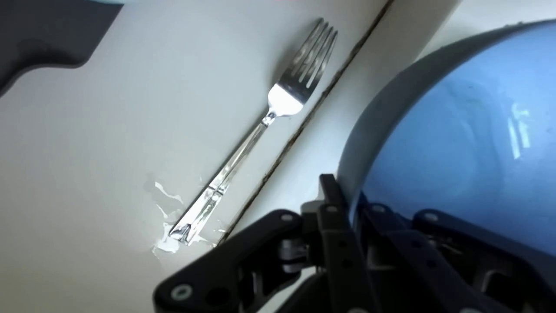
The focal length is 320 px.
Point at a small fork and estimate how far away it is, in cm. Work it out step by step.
Location: (290, 92)
Edges: (184, 242), (334, 30)
Span in the image = sqrt((334 - 184)^2 + (242 - 30)^2) = 260 px
True span ≈ 20.1 cm
Depth = focal length * true span / span in the image = 320 * 20.1 / 260 = 24.7 cm
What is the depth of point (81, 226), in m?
0.238
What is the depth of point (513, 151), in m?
0.174
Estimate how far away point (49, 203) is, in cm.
22.8
